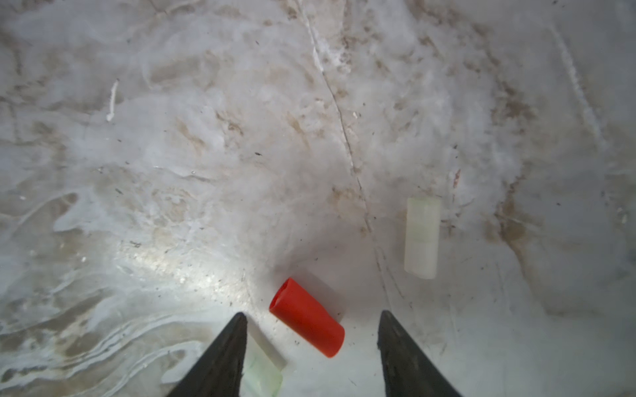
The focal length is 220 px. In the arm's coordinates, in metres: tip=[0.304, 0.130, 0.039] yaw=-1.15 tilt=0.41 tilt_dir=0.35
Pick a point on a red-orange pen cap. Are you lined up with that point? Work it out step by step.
Red-orange pen cap: pixel (306, 318)
Going straight down, the gripper lands at: (313, 302)
Gap right in the image ≈ -0.003 m
Gap up in the image ≈ -0.005 m
Image right, in the arm's axes = (cos(yaw), sin(yaw)) = (cos(-1.15), sin(-1.15)) = (0.408, -0.913)
Image up, in the arm's axes = (-sin(yaw), cos(yaw)) = (0.913, 0.408)
Move = gap right * image right + gap up * image up = -0.003 * (0.408, -0.913) + (-0.005) * (0.913, 0.408) = (-0.006, 0.001) m
Goal = tip + move = (0.304, 0.130) + (-0.006, 0.001) = (0.298, 0.131) m
Length of the move = sqrt((-0.006)^2 + 0.001^2) = 0.006 m
Lined up (within 0.02 m)? 0.006 < 0.02, so yes
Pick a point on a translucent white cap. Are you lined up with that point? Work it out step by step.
Translucent white cap: pixel (421, 237)
Going straight down, the gripper lands at: (313, 302)
Gap right in the image ≈ 0.057 m
Gap up in the image ≈ 0.030 m
Image right, in the arm's axes = (cos(yaw), sin(yaw)) = (cos(-1.15), sin(-1.15)) = (0.408, -0.913)
Image up, in the arm's axes = (-sin(yaw), cos(yaw)) = (0.913, 0.408)
Move = gap right * image right + gap up * image up = 0.057 * (0.408, -0.913) + 0.030 * (0.913, 0.408) = (0.051, -0.040) m
Goal = tip + move = (0.304, 0.130) + (0.051, -0.040) = (0.355, 0.090) m
Length of the move = sqrt(0.051^2 + (-0.040)^2) = 0.065 m
Lined up (within 0.02 m)? 0.065 >= 0.02, so no
